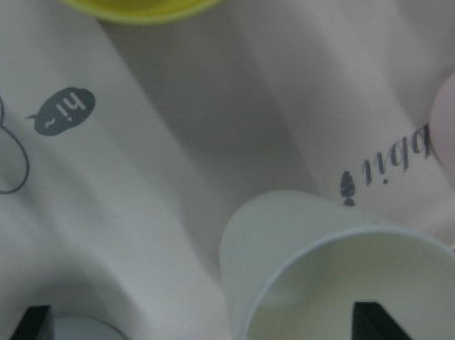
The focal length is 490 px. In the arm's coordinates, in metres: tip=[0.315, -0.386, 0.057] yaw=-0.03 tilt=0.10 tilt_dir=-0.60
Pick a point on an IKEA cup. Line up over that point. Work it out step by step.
IKEA cup: at (317, 307)
Going straight down, the gripper lands at: (177, 245)
Offset right in the image ≈ 0.061 m
Offset up in the image ≈ -0.027 m
Image right, in the arm's axes = (cos(yaw), sin(yaw)) = (cos(-0.03), sin(-0.03)) = (1.000, -0.030)
Image up, in the arm's axes = (-sin(yaw), cos(yaw)) = (0.030, 1.000)
Move = offset right · image right + offset up · image up = 0.061 · (1.000, -0.030) + (-0.027) · (0.030, 1.000) = (0.060, -0.029) m
New position = tip + move = (0.315, -0.386) + (0.060, -0.029) = (0.375, -0.415) m
Distance to move = √(0.060² + (-0.029)²) = 0.067 m
Lined up before moving (within 0.02 m)? 0.067 ≥ 0.02, so no
